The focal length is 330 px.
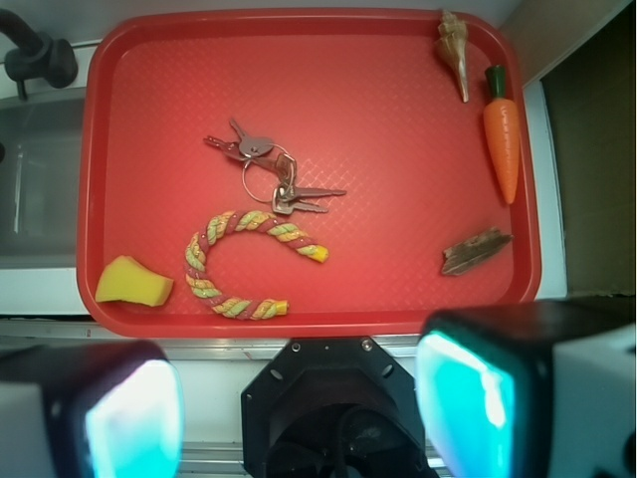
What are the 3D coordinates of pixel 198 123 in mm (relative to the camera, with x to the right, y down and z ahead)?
(-96, -110, 298)

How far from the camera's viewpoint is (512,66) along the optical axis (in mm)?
290

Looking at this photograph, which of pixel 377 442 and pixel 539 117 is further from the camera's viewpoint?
pixel 539 117

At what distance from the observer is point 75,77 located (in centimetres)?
30.3

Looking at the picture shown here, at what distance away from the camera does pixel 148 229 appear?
291 millimetres

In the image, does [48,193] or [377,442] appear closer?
[377,442]

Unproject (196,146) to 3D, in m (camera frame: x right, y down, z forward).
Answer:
(-0.096, -0.088, 0.296)

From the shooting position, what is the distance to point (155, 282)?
0.276 meters

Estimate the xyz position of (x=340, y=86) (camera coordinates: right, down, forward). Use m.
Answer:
(0.036, -0.148, 0.303)

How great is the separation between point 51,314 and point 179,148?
192mm

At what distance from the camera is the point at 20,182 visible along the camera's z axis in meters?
0.295

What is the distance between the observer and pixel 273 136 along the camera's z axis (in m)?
0.298

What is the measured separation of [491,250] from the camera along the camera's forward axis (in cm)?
27.7

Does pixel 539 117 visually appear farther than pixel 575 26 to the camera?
Yes

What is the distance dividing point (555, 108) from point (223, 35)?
1.088 feet

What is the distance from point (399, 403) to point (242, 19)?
1.206 ft

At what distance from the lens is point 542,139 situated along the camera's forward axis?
11.96 inches

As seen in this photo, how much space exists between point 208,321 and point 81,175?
173 millimetres

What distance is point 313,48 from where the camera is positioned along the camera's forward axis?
1.005 ft

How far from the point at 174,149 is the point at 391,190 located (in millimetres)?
201

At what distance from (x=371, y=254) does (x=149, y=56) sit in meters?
0.283
